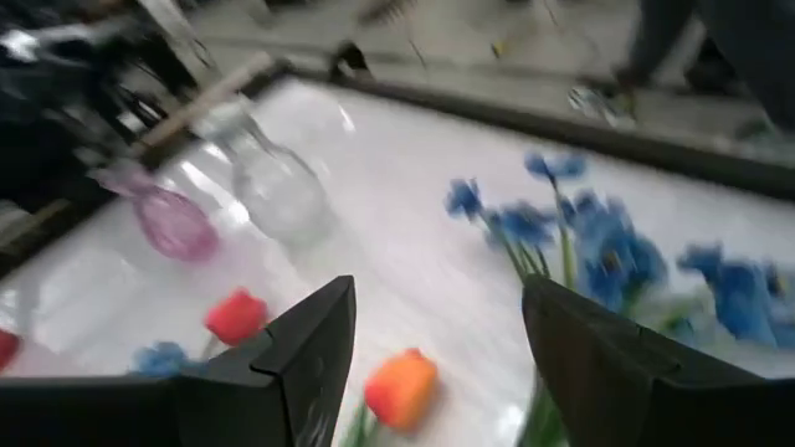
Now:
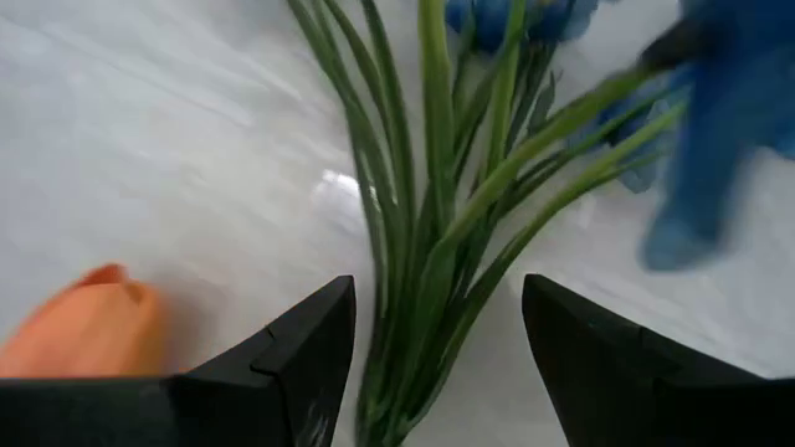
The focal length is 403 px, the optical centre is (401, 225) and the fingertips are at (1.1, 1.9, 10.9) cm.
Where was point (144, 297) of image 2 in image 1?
[428, 364]
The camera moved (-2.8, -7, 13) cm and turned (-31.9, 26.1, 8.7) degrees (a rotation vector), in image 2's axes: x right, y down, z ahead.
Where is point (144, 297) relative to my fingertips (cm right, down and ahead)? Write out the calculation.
Match in image 1: (428, 364)
Lens distortion: small
Without the rotation = (428, 364) rotated by (31.9, -26.1, -8.7) degrees = (238, 140)
Shift in y = 140 - 297 = -157 px
Pixels from centre = 140 - 225 = -85 px
Depth = (focal length × move down - pixels from centre × move ahead) / shift = (403 × (-7) - (-85) × 13) / (-157) = (-2821 - (-1105)) / (-157) = -1716 / (-157) = 10.9 cm
Right of the camera = (x - centre x) × depth / focal length = (144 - 401) × 10.9 / 403 = -7.0 cm
Down from the camera = (y - centre y) × depth / focal length = (297 - 225) × 10.9 / 403 = 1.9 cm
Offset = (right, down, depth) - fingertips = (-7.0, 1.9, 10.9) - (1.1, 1.9, 10.9) = (-8.1, 0.0, 0.0) cm
If I closed now, would that point be between the fingertips? no
